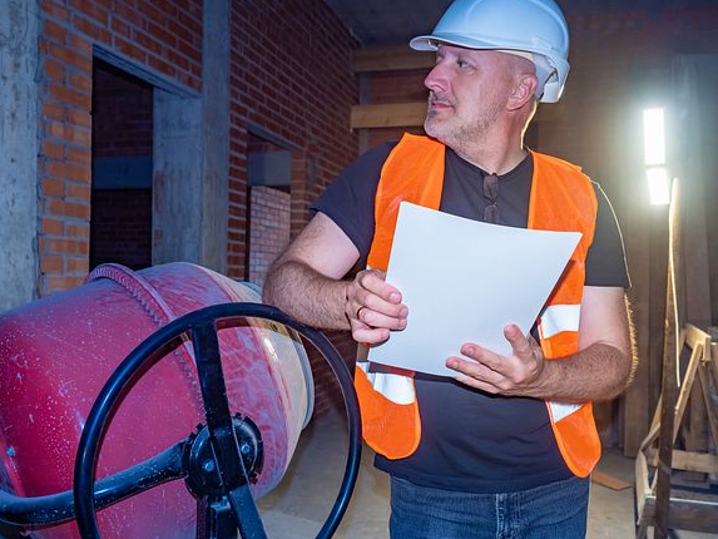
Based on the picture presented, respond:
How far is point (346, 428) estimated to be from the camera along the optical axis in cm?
582

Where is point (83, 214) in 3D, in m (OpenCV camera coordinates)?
(-1.41, -0.28, 3.13)

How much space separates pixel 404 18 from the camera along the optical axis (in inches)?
260

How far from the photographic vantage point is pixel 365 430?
4.82 ft

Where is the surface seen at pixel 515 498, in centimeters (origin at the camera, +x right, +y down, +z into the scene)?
(37, 54, 144)

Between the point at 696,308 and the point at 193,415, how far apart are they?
13.9 ft

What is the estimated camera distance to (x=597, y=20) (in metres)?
6.51

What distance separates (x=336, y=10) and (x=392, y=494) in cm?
604

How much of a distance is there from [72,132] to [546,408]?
8.70 feet

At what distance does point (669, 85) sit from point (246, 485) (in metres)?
4.95

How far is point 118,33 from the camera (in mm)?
3403

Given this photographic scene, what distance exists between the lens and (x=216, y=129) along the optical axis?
4.39 meters

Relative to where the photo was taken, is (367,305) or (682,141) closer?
(367,305)

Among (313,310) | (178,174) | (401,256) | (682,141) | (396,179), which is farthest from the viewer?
(178,174)

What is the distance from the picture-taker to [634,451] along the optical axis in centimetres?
545

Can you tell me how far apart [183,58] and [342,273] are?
3147 millimetres

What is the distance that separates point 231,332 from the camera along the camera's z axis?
3.79 feet

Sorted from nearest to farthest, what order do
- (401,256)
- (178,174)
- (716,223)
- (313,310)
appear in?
(401,256)
(313,310)
(178,174)
(716,223)

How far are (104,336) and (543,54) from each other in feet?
4.03

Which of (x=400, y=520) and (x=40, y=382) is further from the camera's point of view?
(x=400, y=520)

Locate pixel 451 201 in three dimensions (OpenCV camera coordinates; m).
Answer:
(0.23, -0.17, 1.51)

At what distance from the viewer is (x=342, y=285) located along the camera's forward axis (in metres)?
1.19

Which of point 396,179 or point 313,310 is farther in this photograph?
point 396,179
